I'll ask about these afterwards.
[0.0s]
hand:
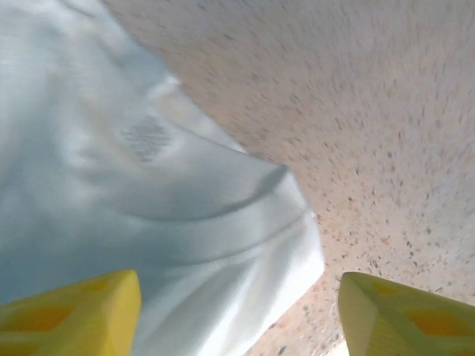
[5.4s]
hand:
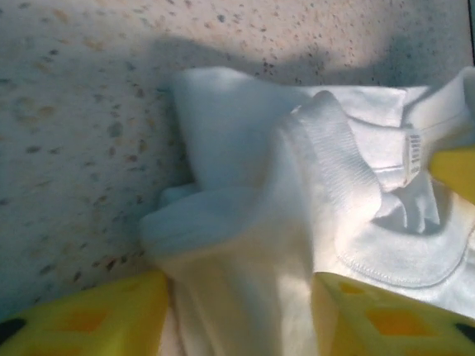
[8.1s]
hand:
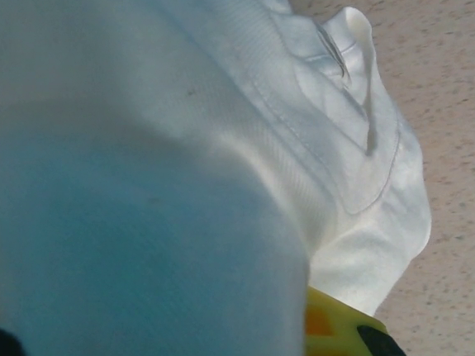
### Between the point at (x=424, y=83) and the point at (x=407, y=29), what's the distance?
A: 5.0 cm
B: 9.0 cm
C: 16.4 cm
A

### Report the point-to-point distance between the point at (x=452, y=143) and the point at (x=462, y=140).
0.7 cm

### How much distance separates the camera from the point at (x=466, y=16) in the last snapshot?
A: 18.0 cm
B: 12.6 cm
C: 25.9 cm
C

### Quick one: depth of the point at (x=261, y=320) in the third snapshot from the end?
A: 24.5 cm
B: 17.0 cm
B

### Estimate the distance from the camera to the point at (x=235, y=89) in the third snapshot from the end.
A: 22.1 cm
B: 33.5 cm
A

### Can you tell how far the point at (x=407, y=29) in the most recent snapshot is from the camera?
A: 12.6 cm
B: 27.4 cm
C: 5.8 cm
B

